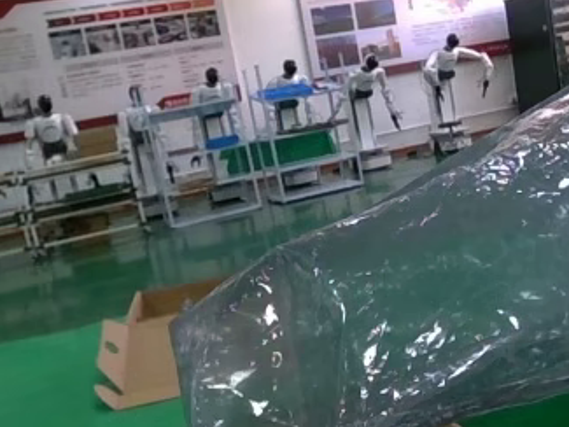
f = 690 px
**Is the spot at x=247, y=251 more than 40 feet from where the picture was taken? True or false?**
False.

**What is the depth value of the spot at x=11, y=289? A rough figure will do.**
18 feet.

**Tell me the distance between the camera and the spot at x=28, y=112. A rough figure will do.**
26 feet.

